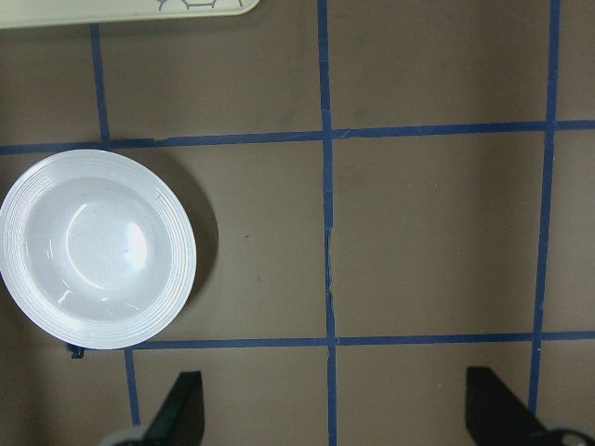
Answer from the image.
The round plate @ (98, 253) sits 413 millimetres from the gripper's fingertips.
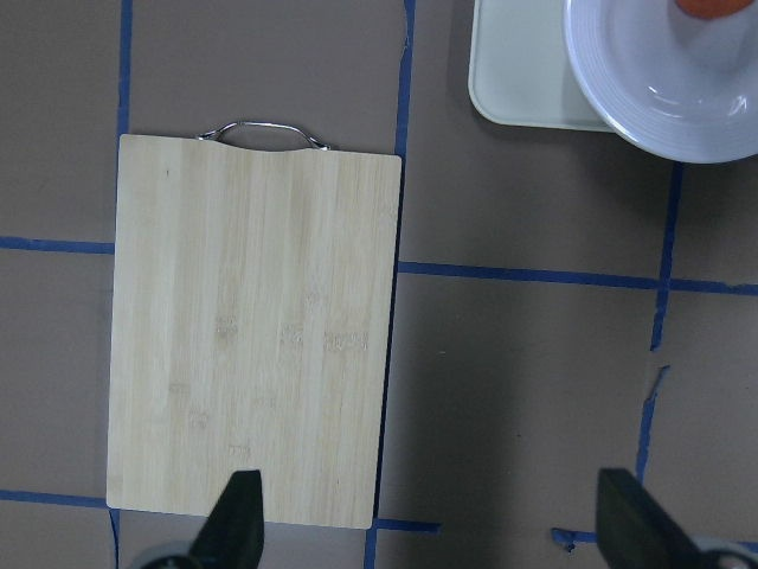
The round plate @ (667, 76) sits 448 millimetres from the gripper's fingertips.
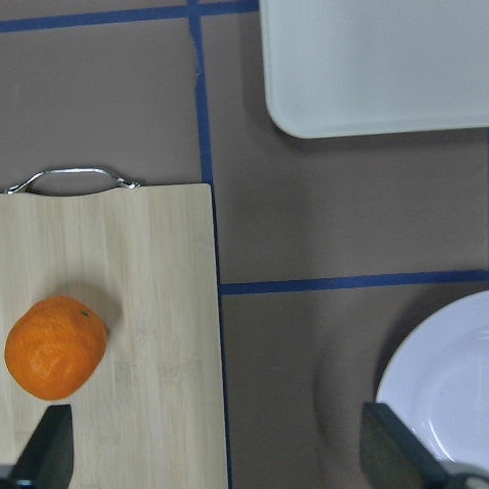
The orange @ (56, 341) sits 182 millimetres from the gripper's fingertips.
